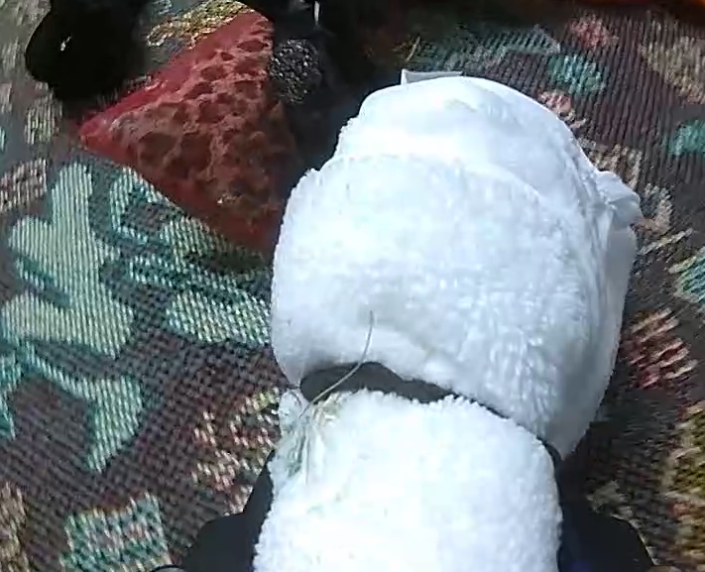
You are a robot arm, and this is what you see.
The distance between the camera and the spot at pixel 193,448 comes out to 6.2 inches.
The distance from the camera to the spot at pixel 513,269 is 3.8 inches.
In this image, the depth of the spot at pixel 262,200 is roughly 6.7 inches.
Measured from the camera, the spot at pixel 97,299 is 7.3 inches away.
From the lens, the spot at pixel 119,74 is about 9.8 inches away.
